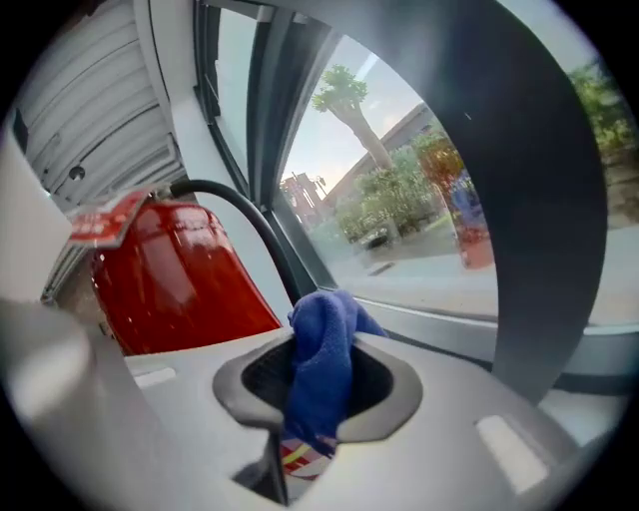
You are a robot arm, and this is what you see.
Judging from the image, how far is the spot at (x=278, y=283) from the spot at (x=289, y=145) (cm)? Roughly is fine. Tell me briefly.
Somewhere around 71 cm.
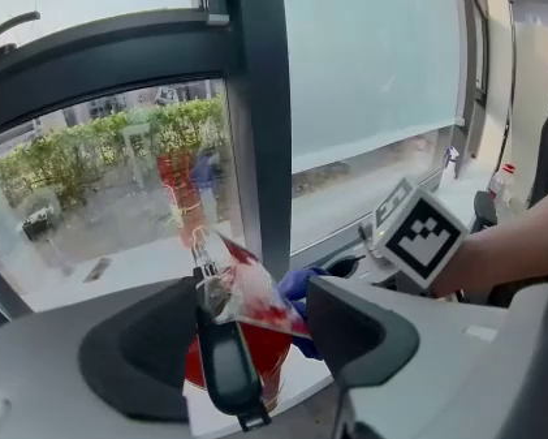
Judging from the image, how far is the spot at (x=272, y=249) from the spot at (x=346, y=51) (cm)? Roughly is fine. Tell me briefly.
Somewhere around 57 cm.
